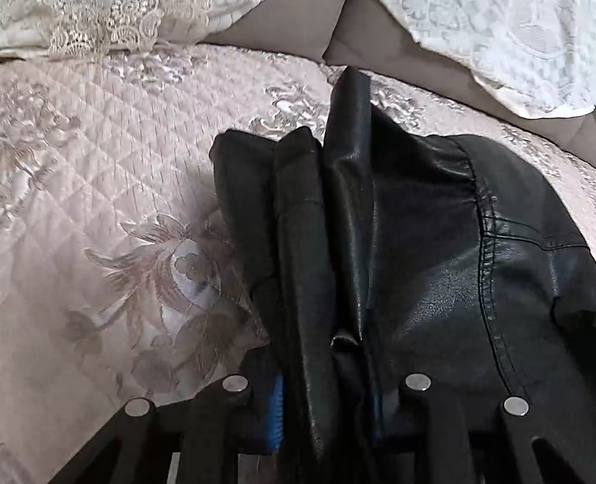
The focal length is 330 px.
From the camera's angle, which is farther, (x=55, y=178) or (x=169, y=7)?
(x=169, y=7)

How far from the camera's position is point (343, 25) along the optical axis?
420 millimetres

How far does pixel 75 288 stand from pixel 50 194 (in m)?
0.080

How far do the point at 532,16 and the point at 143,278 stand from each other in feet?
2.288

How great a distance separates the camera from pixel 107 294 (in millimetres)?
153

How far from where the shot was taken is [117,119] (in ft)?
0.788

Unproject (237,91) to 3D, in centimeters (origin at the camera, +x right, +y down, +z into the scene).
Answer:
(-6.6, -15.8, 31.5)

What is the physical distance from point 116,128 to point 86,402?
0.212 m

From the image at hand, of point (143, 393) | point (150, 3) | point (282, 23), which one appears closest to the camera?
point (143, 393)

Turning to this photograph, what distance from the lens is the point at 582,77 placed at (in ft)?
1.479

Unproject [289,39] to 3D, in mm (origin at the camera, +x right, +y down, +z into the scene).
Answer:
(-18, -292, 407)

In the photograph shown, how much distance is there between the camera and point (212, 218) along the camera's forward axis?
20.5cm

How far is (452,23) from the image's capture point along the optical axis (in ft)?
1.253

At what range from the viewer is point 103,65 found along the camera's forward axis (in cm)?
29.0

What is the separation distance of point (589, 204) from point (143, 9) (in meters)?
0.812

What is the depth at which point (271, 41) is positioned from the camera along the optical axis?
1.316 feet

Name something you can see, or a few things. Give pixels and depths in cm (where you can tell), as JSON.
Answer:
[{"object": "quilted pink bedspread", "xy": [63, 215], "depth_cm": 17.1}, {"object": "black leather jacket", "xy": [435, 242]}, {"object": "grey headboard", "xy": [319, 28], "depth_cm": 40.7}]

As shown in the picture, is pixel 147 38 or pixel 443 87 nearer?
pixel 147 38
